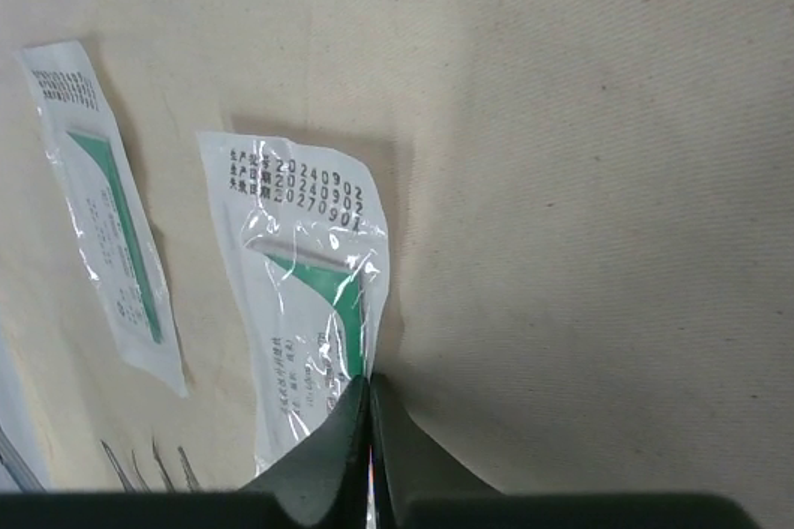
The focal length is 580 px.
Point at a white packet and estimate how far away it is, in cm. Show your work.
Pixel: (80, 134)
Opposite edges: (51, 45), (156, 377)
Size in pixels = √((156 - 51)² + (377 - 45)²) = 348 px
True size ≈ 13.1 cm
Distance = focal length × true size / size in pixels = 580 × 13.1 / 348 = 21.8 cm
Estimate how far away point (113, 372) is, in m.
0.289
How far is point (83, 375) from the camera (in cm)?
32.8
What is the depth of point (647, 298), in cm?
9.0
